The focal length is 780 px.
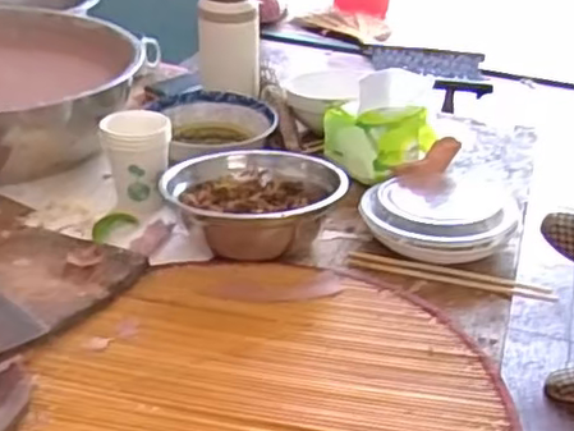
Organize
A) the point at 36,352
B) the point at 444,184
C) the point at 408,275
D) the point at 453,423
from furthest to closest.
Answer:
the point at 444,184 > the point at 408,275 > the point at 36,352 > the point at 453,423

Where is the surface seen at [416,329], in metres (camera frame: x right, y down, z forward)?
(0.117, 0.103, 0.693)

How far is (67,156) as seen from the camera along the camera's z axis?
952 mm

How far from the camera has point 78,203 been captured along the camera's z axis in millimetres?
912

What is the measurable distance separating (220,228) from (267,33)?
6.829 feet

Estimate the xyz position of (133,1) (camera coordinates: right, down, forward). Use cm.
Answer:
(-41.7, -58.7, 227.1)

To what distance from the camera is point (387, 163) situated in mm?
933

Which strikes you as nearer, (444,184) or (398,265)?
(398,265)

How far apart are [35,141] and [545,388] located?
90.2 centimetres

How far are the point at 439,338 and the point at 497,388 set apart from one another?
0.261 feet

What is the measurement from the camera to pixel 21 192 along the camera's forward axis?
924 millimetres

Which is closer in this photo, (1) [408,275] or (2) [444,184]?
(1) [408,275]

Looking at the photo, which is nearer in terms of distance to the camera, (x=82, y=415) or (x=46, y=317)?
(x=82, y=415)

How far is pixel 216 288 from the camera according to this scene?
0.755 metres

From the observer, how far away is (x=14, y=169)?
36.52 inches

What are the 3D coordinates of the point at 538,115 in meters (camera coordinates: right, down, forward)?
(0.738, -0.293, 2.246)

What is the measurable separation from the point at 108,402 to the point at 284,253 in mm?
245

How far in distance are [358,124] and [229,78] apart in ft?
0.766

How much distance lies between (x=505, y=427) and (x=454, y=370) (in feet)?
0.243

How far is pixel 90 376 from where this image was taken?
0.647m

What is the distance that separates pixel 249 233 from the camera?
78.5cm

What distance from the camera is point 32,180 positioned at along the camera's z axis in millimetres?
939

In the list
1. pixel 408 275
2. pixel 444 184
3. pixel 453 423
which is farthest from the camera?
pixel 444 184
